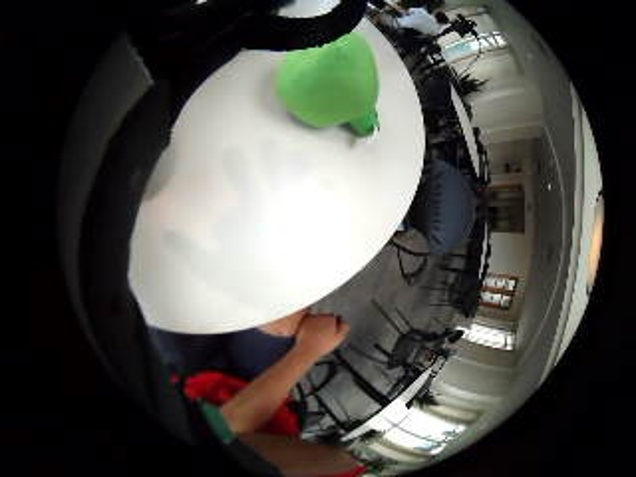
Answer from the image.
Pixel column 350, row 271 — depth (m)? 0.23 meters.
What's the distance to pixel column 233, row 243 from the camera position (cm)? 15 centimeters.
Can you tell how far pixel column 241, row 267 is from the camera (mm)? 154 millimeters.
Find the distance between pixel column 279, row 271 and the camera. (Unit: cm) 18 centimeters.
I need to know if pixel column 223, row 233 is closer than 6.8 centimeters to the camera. No.
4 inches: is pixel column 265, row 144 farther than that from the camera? Yes.
